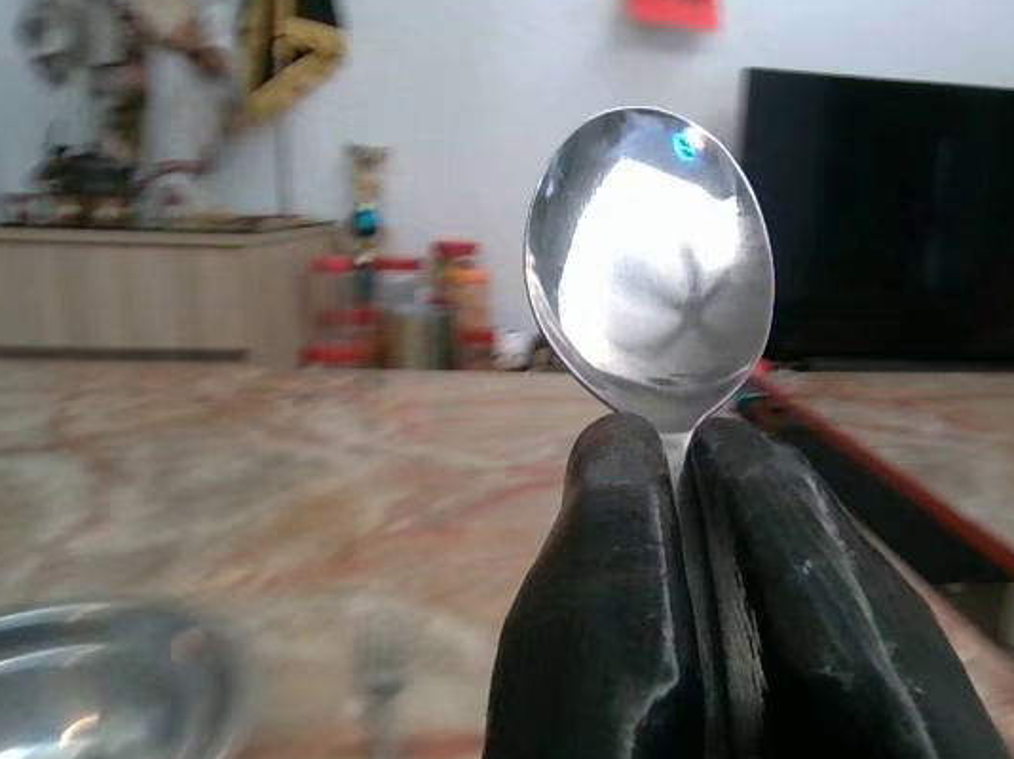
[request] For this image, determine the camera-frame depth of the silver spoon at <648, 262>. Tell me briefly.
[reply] That's 0.122 m.
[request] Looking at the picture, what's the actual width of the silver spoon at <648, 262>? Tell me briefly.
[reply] Approximately 0.047 m.
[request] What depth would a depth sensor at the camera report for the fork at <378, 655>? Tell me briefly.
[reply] The camera is 0.383 m from the fork at <378, 655>.
